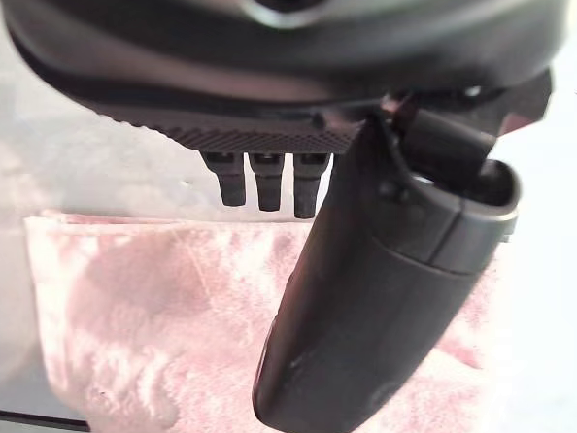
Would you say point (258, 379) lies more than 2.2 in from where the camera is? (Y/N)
Y.
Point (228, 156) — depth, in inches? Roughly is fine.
5 in.
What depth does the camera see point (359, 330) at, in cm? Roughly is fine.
6 cm.
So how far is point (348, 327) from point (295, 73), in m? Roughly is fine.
0.05 m.
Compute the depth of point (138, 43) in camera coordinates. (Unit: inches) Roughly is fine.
2 in.
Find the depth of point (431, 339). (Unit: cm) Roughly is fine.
6 cm.
